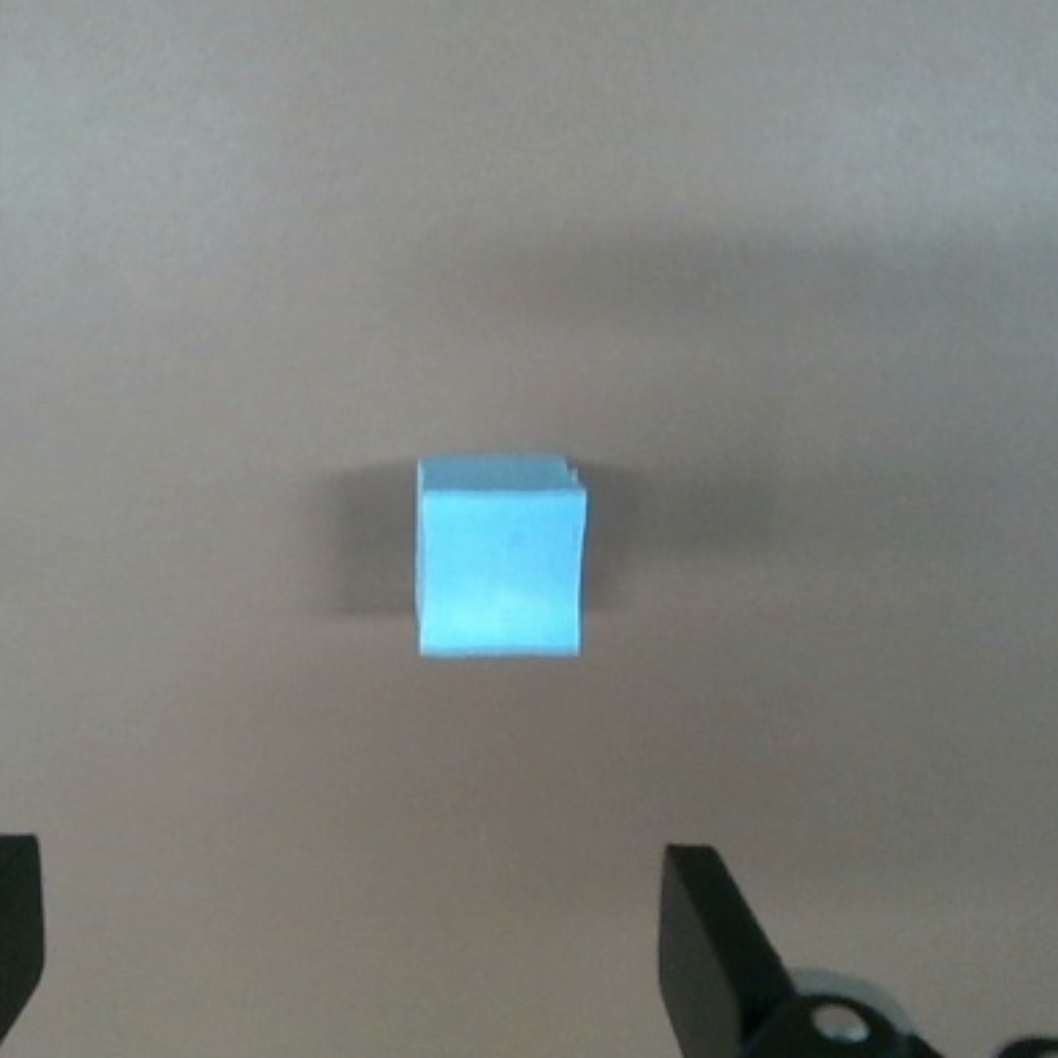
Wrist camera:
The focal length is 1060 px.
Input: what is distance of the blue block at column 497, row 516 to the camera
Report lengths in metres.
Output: 0.374 m
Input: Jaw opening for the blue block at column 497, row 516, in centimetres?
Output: 5.8 cm
